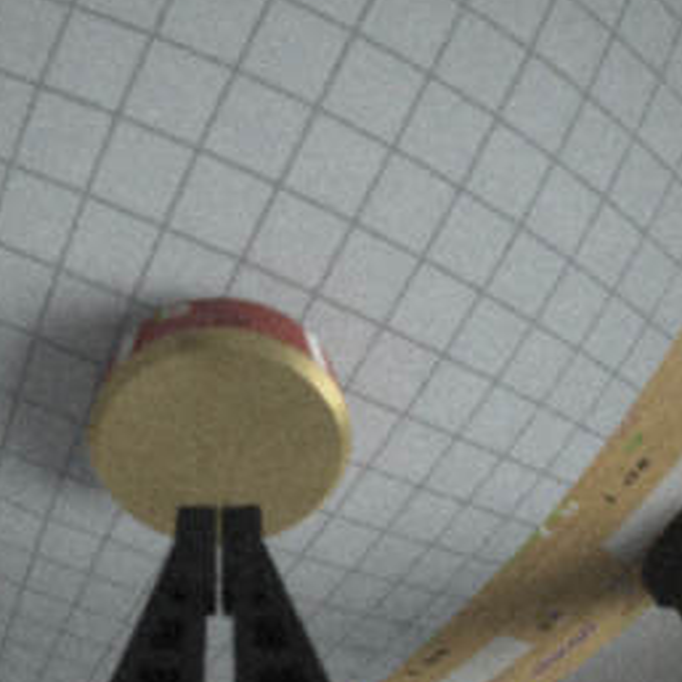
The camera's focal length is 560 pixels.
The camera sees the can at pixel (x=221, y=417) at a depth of 0.163 meters.
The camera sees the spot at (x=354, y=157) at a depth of 0.173 meters.
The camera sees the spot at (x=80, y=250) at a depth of 0.167 meters.
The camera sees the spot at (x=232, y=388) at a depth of 0.159 meters.
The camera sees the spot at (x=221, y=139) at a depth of 0.163 meters.
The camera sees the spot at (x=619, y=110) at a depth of 0.183 meters.
